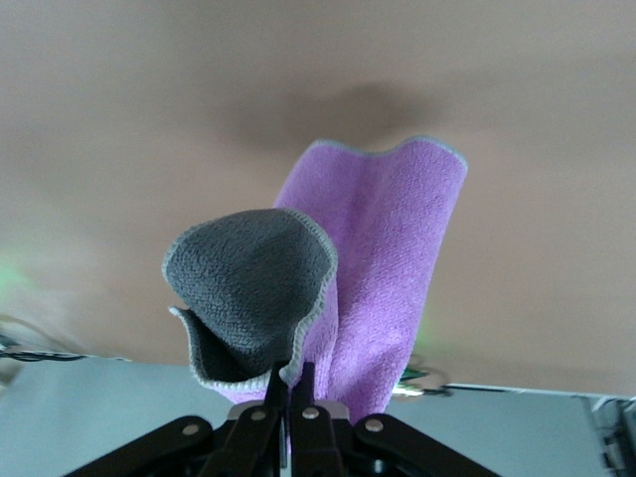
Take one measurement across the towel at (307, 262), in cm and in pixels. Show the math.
Physical size ≈ 12.7 cm
Edge pixels: (194, 227), (425, 298)
Apparent size = √((425 − 194)² + (298 − 227)²) = 242 px
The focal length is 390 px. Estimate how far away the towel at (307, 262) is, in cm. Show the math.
Distance from the camera = focal length × physical size ÷ apparent size = 390 × 12.7 ÷ 242 = 20.5 cm
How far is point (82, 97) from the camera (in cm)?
40.0
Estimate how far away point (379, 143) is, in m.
0.381
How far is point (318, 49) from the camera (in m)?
0.322
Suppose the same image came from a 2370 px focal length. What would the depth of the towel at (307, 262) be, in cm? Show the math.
Distance from the camera = focal length × physical size ÷ apparent size = 2370 × 12.7 ÷ 242 = 124.4 cm
